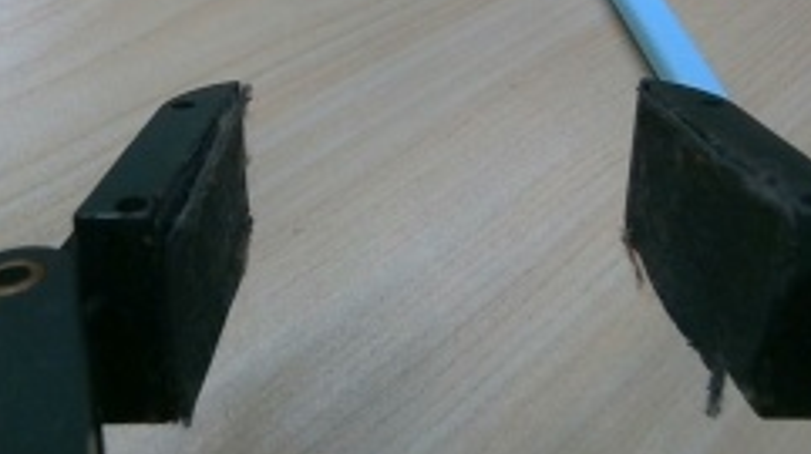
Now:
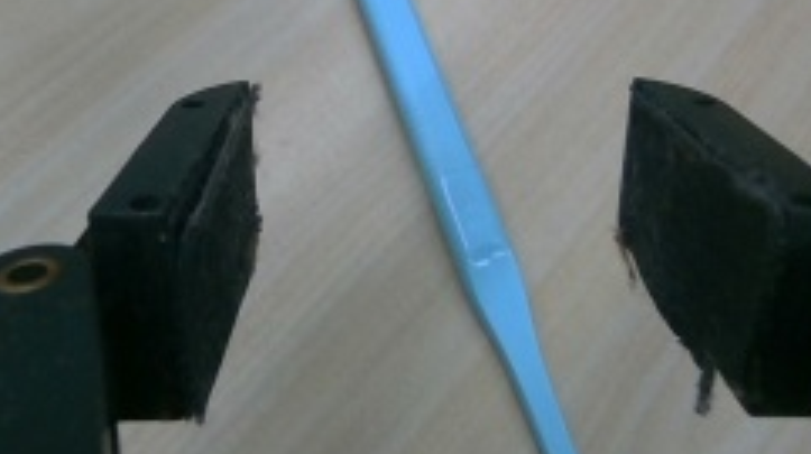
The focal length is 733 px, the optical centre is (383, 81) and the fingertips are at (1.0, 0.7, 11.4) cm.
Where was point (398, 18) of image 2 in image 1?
[666, 32]
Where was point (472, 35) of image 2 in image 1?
[733, 60]
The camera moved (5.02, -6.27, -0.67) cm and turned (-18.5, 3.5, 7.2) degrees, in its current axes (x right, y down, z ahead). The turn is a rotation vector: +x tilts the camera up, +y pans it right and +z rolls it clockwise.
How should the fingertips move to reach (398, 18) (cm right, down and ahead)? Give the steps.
Same point in image 1: (666, 32)
Lens distortion: small
Without the rotation = (666, 32) rotated by (18.5, -3.5, -7.2) degrees = (613, -252)
Disparity in y = -252 - 18 = -270 px
Pixels from centre = -252 - 81 = -333 px
Depth = (focal length * move down - pixels from centre * move ahead) / disparity = (733 * (-6.27) - (-333) * (-0.67)) / (-270) = (-4595.91 - 223.11) / (-270) = -4819.02 / (-270) = 17.8 cm
Right of the camera = (x - centre x) * depth / focal length = (398 - 383) * 17.8 / 733 = 0.4 cm
Down from the camera = (y - centre y) * depth / focal length = (18 - 81) * 17.8 / 733 = -1.5 cm
Offset = (right, down, depth) - fingertips = (0.4, -1.5, 17.8) - (1.0, 0.7, 11.4) = (-0.6, -2.2, 6.4) cm
Is that point where the fingertips would close? no
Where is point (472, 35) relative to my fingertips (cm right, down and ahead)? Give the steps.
Same point in image 1: (733, 60)
Lens distortion: small
Without the rotation = (733, 60) rotated by (18.5, -3.5, -7.2) degrees = (682, -228)
Disparity in y = -228 - 35 = -263 px
Pixels from centre = -228 - 81 = -309 px
Depth = (focal length * move down - pixels from centre * move ahead) / disparity = (733 * (-6.27) - (-309) * (-0.67)) / (-263) = (-4595.91 - 207.03) / (-263) = -4802.94 / (-263) = 18.3 cm
Right of the camera = (x - centre x) * depth / focal length = (472 - 383) * 18.3 / 733 = 2.2 cm
Down from the camera = (y - centre y) * depth / focal length = (35 - 81) * 18.3 / 733 = -1.1 cm
Offset = (right, down, depth) - fingertips = (2.2, -1.1, 18.3) - (1.0, 0.7, 11.4) = (1.2, -1.8, 6.9) cm
Is that point where the fingertips would close? no
